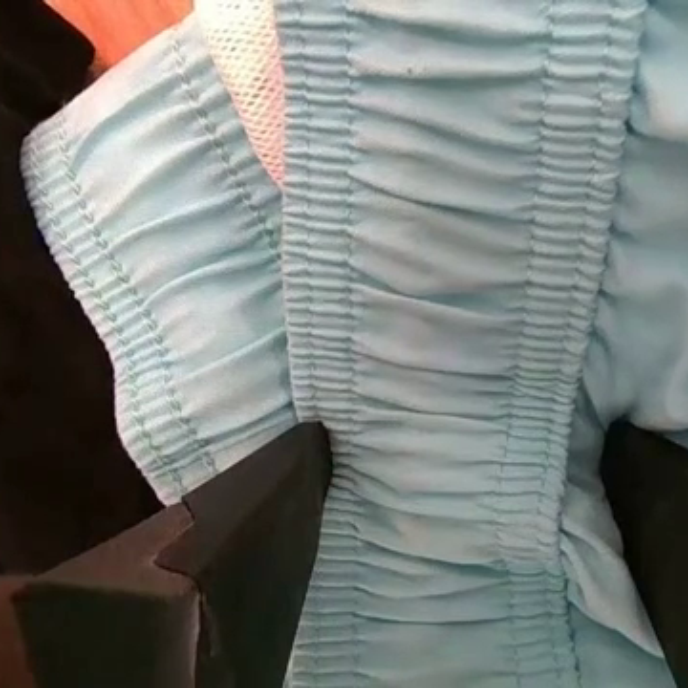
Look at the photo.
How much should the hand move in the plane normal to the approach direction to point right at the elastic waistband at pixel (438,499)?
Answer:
Lining the jaws up with the elastic waistband at pixel (438,499) requires a translation of 5 mm left and 2 mm down.
